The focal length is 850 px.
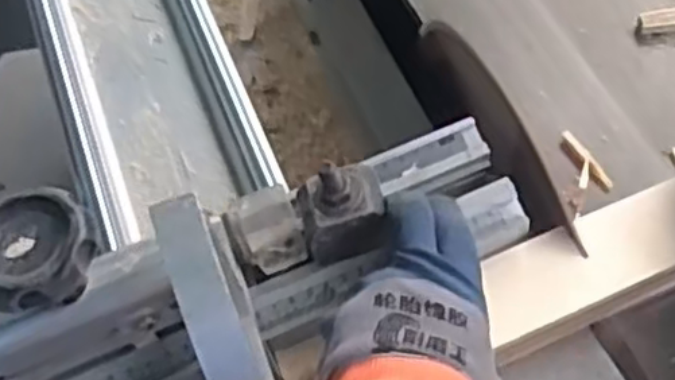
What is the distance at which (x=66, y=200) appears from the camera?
399mm

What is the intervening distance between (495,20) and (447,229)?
0.250 m

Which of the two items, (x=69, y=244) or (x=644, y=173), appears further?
(x=644, y=173)

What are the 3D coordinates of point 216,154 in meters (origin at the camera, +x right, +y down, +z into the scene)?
(-0.099, -0.030, 0.731)

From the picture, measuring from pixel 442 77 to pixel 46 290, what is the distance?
0.347m

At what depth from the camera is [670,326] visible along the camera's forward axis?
47.9 centimetres

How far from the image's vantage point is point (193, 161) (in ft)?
2.388

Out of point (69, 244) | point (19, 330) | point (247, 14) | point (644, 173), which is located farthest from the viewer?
point (247, 14)

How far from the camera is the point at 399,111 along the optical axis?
2.169ft

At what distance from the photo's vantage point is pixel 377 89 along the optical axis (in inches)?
26.93

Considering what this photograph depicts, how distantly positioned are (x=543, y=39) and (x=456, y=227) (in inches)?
9.38

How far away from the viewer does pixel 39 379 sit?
0.456 m

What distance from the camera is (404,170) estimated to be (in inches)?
19.54

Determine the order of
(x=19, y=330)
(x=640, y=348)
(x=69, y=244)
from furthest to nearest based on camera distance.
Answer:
1. (x=640, y=348)
2. (x=19, y=330)
3. (x=69, y=244)

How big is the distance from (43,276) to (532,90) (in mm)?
349

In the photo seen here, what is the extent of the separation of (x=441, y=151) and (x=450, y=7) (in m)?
0.186

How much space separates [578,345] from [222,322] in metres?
0.238

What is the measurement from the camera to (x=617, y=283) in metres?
0.467

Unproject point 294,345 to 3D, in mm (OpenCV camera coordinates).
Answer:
(-22, 85, 476)

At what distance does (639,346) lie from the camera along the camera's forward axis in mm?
475

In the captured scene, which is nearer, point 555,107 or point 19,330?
point 19,330

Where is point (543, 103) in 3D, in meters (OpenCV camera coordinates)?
(0.144, -0.061, 0.581)

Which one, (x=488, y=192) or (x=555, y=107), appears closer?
(x=488, y=192)
